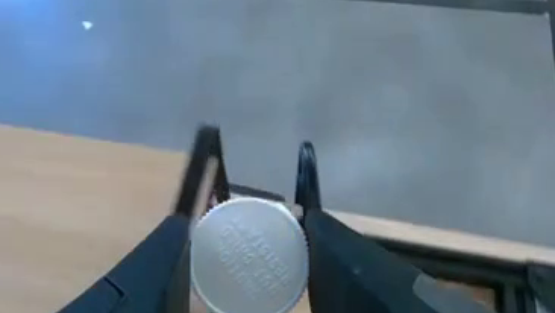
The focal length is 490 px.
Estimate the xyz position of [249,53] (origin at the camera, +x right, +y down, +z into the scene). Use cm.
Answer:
(-10.0, -34.8, 167.0)

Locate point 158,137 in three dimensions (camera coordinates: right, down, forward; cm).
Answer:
(-37.0, -5.9, 148.7)

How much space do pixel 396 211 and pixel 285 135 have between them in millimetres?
379

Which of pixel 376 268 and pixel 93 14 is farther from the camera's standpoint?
pixel 93 14

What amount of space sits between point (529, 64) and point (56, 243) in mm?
1702

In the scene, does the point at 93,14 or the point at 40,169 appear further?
the point at 93,14

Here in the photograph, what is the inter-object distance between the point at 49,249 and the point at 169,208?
71 mm

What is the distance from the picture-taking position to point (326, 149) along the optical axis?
1.476 meters

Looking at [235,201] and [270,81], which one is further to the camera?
[270,81]

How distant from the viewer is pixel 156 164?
11.43 inches

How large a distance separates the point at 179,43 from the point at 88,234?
1515mm

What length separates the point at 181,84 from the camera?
159.9 centimetres

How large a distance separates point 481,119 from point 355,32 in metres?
0.491

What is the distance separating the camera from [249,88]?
1590 mm

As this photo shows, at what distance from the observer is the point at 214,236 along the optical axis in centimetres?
10.3

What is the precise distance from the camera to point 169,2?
1.810 metres

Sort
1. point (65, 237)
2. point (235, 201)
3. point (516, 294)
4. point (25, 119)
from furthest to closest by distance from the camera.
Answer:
point (25, 119) → point (516, 294) → point (65, 237) → point (235, 201)

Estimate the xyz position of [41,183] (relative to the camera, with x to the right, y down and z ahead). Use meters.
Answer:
(-0.144, 0.016, 0.282)

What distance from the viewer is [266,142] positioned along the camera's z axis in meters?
1.484

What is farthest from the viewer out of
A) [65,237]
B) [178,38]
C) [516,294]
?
[178,38]

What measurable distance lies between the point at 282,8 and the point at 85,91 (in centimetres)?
76.2

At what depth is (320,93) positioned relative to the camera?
1.586 metres

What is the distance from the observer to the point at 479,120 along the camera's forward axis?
1542 mm
